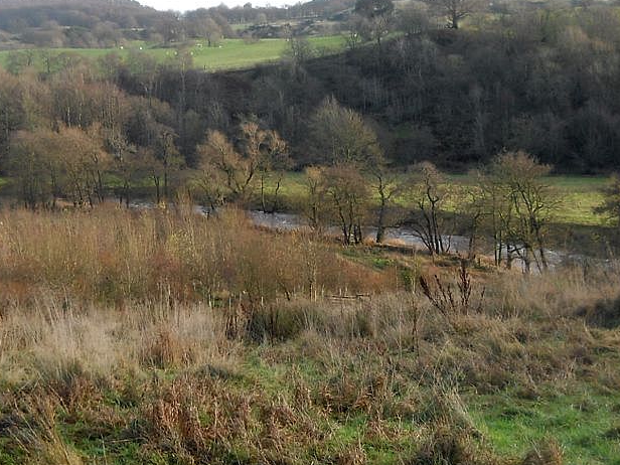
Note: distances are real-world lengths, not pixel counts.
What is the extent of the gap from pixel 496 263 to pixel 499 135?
38670 millimetres

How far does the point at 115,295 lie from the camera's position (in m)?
12.9

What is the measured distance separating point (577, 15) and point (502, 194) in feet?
173

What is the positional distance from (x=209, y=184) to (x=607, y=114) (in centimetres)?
4147

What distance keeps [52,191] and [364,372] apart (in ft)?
144

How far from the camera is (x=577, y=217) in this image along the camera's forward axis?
36773mm

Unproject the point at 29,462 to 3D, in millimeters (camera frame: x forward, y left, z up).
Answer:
(4141, 1857, -1525)

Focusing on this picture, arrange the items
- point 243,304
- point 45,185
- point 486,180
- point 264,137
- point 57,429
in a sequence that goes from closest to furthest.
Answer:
point 57,429 → point 243,304 → point 486,180 → point 45,185 → point 264,137

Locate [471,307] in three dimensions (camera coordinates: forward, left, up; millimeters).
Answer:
(9995, -2626, -1218)

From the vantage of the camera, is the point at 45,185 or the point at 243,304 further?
the point at 45,185

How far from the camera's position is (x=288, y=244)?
15296 millimetres

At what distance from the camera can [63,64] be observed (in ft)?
265

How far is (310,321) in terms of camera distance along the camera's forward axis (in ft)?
29.7

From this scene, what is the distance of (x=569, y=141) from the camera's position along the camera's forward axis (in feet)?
204

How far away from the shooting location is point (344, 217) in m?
37.8

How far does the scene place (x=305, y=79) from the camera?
78068 millimetres

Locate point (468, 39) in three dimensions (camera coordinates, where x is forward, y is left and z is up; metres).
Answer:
(79.50, -20.43, 24.81)

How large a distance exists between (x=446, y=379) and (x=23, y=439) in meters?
3.91

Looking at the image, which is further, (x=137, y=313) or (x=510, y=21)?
(x=510, y=21)

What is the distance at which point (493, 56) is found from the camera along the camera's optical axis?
7281 centimetres

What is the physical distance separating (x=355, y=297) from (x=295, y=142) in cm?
5884

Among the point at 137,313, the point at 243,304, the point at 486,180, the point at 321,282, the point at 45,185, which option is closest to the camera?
the point at 137,313

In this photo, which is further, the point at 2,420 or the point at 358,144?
the point at 358,144
